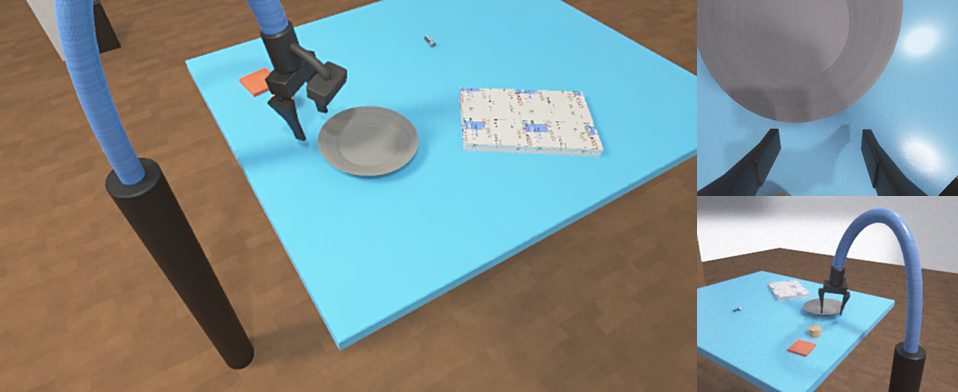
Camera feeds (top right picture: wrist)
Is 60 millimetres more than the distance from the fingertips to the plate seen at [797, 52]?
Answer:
no
